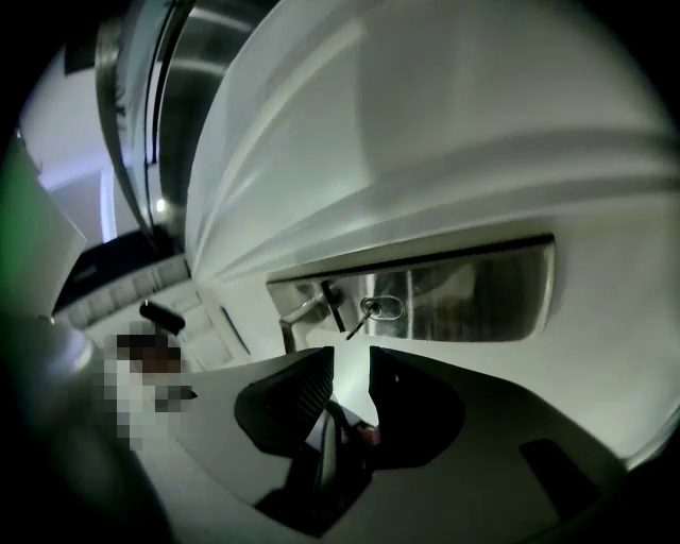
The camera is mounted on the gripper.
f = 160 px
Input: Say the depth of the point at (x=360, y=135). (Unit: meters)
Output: 0.065m, roughly.
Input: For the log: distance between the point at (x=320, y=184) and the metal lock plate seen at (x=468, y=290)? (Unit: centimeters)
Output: About 11.4cm.
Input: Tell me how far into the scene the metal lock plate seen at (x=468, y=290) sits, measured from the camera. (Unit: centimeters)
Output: 8.8cm or so.
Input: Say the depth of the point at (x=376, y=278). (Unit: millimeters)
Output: 121mm.
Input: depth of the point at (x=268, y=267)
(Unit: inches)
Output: The camera is 6.4in from the point at (x=268, y=267).
